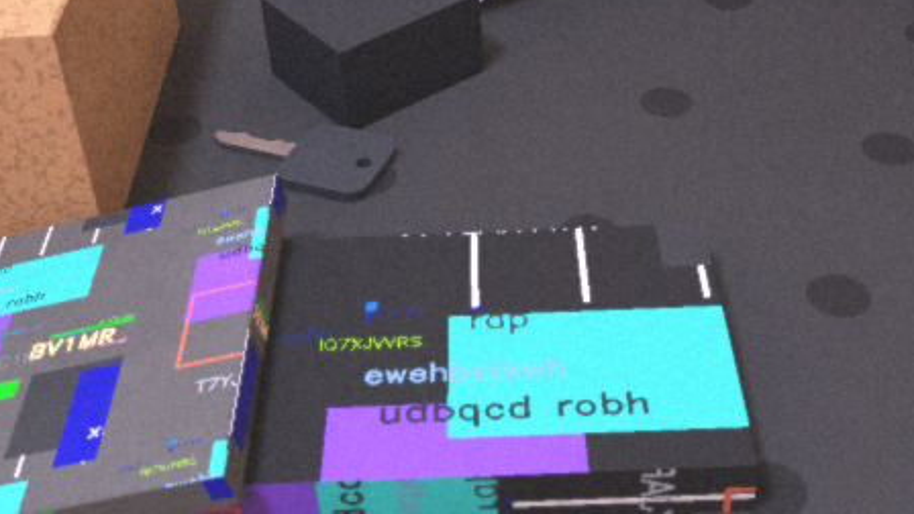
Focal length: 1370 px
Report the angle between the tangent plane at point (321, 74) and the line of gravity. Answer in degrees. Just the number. 0
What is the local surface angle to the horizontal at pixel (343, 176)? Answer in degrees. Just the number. 0
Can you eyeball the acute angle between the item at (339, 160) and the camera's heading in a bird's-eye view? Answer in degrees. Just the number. 65
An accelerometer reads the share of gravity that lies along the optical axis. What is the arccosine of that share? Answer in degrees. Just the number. 49
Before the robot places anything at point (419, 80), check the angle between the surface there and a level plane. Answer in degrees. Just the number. 90
